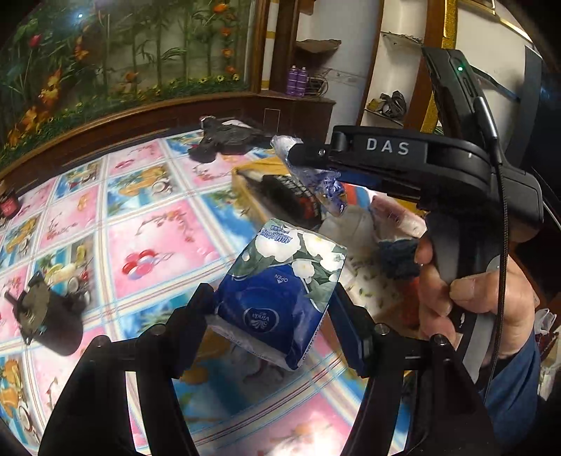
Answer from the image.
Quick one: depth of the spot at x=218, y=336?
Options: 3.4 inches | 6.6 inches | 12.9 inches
6.6 inches
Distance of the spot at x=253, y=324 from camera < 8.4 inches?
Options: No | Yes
Yes
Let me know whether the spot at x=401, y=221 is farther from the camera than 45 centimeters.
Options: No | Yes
No
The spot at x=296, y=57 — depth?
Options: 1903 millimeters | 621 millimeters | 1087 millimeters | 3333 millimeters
1087 millimeters
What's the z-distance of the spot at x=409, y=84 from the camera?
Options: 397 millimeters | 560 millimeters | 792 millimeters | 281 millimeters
792 millimeters
